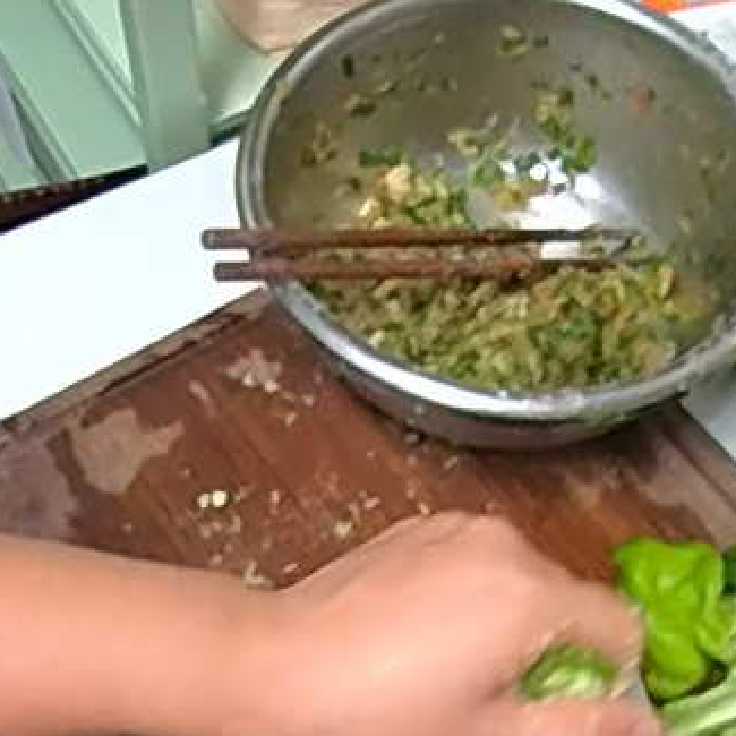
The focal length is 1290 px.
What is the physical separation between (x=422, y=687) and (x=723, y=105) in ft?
1.131

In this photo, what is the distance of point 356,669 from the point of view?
34.5 centimetres

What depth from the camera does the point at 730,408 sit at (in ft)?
2.065

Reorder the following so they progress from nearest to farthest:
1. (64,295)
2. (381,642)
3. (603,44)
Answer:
(381,642), (603,44), (64,295)

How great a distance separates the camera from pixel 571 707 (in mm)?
360

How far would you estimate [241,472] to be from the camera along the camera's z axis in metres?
0.580

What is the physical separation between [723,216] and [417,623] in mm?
327

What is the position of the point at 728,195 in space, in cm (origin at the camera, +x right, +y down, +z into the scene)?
(16.9, -8.1, 59.7)

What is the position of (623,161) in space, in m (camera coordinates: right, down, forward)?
(0.130, -0.104, 0.645)

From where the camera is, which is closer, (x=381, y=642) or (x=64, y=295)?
(x=381, y=642)

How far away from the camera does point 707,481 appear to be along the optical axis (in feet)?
1.891

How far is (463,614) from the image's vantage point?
1.146 feet

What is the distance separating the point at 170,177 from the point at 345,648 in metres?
0.420

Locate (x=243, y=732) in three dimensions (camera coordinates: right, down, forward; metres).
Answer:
(-0.033, 0.096, 0.344)

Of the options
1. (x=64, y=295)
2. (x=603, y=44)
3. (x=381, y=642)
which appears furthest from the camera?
(x=64, y=295)

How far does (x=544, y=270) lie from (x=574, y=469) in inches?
3.60

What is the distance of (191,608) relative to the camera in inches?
13.87

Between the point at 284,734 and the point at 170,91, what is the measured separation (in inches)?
17.54

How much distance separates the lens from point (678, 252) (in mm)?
629

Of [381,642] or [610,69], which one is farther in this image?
[610,69]

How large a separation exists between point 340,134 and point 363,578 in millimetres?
311

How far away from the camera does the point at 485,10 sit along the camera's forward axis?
2.005 feet

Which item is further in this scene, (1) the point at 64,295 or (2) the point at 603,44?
(1) the point at 64,295
